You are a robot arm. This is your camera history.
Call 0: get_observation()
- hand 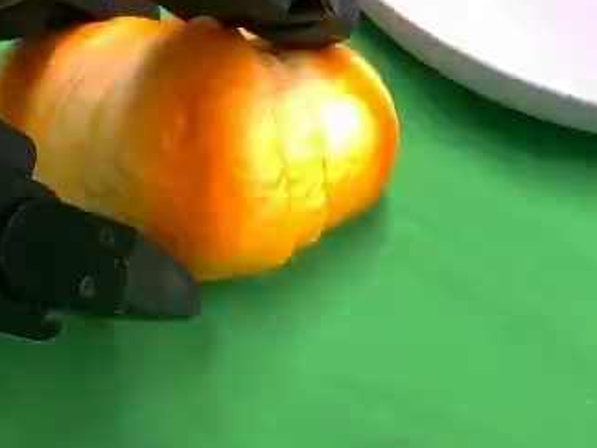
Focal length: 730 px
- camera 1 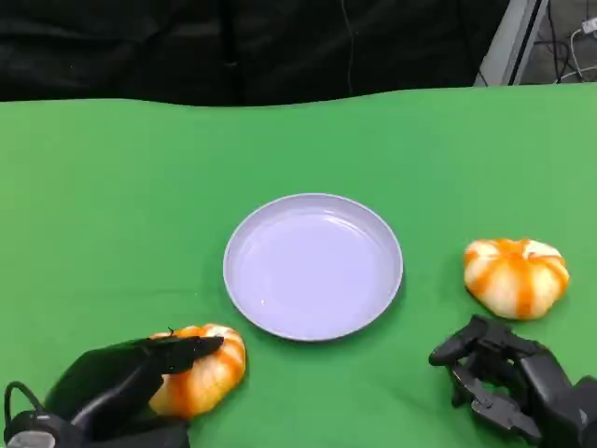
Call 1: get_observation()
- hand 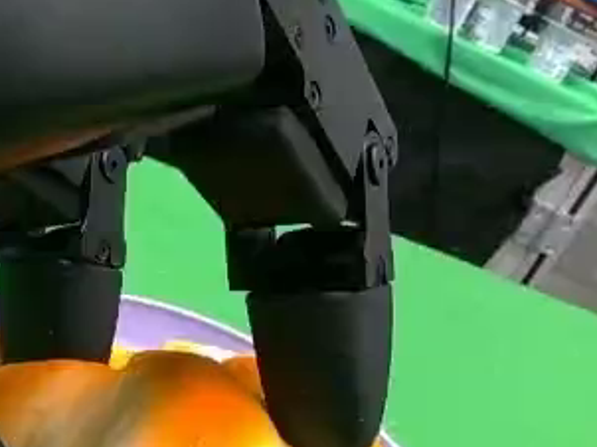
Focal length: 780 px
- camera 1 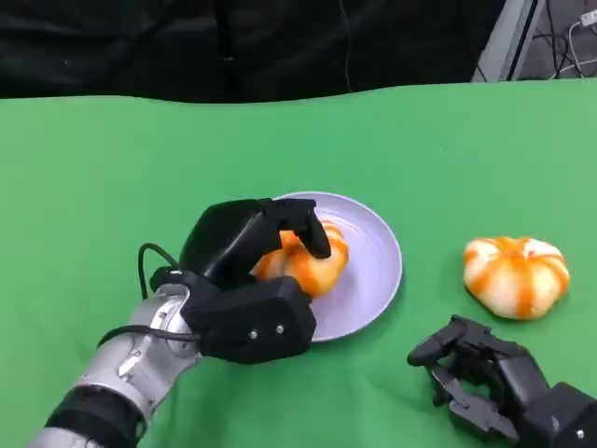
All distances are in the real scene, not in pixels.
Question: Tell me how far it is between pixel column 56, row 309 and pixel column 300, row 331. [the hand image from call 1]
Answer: roughly 5.4 cm

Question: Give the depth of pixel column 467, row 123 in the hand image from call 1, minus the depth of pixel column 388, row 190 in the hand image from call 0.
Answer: 74.8 cm

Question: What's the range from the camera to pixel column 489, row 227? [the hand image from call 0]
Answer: roughly 19.7 cm

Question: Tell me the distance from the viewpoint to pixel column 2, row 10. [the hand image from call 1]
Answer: roughly 6.5 cm

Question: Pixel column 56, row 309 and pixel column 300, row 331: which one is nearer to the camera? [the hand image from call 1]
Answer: pixel column 300, row 331

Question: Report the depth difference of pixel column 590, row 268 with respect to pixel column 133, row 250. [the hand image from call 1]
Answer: roughly 279.7 cm

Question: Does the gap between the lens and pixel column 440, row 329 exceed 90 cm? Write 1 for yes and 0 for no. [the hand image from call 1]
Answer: 0

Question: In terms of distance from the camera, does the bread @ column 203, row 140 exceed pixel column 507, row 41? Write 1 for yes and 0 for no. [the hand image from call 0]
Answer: 0

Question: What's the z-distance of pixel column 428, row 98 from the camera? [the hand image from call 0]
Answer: roughly 22.2 cm

